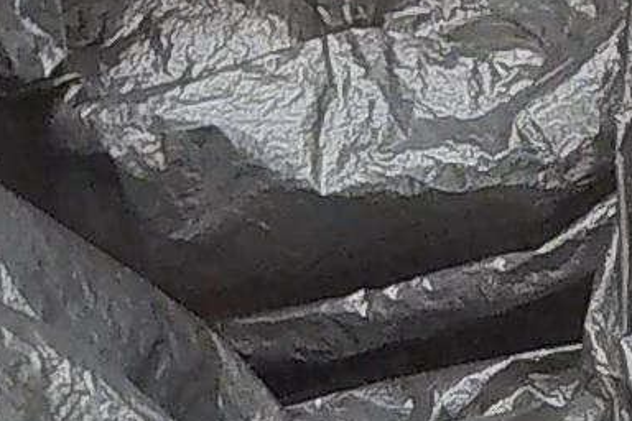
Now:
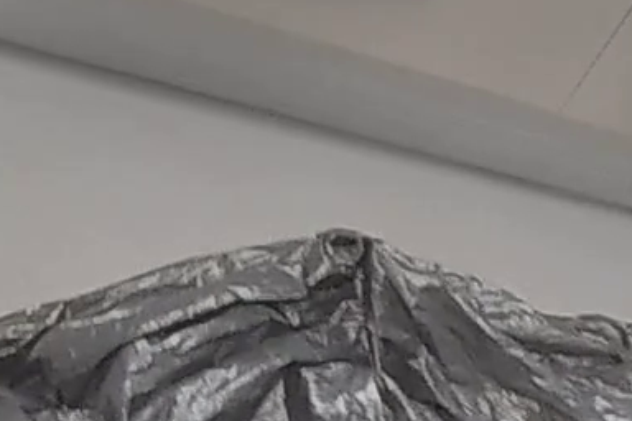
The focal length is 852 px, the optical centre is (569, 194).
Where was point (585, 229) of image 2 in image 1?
out of view
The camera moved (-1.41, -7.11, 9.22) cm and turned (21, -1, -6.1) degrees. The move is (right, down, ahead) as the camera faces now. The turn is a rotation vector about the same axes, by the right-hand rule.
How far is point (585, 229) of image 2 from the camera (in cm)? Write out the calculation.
Same point in image 1: out of view, so can't triangulate
Estimated depth ≈ 71.7 cm
